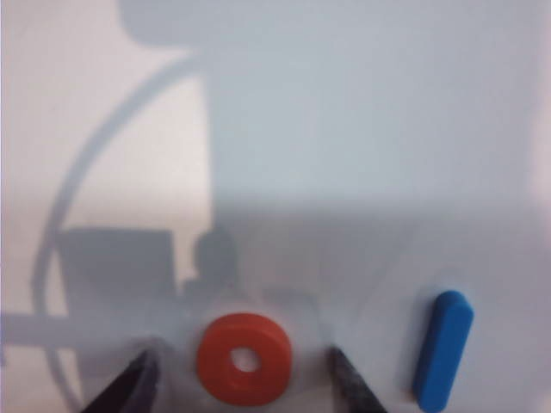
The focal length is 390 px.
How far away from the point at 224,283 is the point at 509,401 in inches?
3.25

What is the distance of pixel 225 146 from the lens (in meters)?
0.09

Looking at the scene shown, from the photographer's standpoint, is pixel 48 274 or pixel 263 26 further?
pixel 48 274

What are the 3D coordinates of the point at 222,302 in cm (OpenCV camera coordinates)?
(-1.5, 2.5, 10.2)

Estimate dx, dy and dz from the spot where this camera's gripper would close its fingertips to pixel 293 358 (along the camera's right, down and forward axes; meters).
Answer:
(0.012, 0.004, 0.010)

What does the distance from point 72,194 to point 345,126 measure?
0.07 meters

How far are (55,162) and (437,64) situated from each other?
8.8 centimetres

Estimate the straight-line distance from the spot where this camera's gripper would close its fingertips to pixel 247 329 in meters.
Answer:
0.007

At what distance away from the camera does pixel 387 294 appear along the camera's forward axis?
0.320 ft

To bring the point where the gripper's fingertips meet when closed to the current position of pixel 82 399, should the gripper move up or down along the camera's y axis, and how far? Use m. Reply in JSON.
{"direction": "down", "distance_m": 0.020}

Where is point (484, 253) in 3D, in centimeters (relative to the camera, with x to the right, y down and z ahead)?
(4.8, 1.1, 9.2)

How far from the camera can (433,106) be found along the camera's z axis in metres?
0.08

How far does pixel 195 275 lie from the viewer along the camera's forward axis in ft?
0.33

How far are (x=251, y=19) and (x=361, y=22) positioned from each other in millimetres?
22

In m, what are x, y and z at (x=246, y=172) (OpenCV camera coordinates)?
(-0.008, -0.008, 0.090)

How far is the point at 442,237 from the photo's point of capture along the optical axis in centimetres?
9.2

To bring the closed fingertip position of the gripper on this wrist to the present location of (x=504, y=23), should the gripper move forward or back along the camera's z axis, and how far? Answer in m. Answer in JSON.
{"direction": "back", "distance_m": 0.018}

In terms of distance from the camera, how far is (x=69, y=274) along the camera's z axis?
0.10 metres

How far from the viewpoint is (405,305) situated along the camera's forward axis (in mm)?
98

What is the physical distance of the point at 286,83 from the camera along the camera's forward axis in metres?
0.08

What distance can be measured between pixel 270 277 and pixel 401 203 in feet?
0.12

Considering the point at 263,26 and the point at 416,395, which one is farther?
the point at 416,395

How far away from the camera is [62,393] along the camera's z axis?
0.12 m

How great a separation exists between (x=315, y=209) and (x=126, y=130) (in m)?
0.05

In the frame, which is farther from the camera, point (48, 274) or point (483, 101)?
point (48, 274)
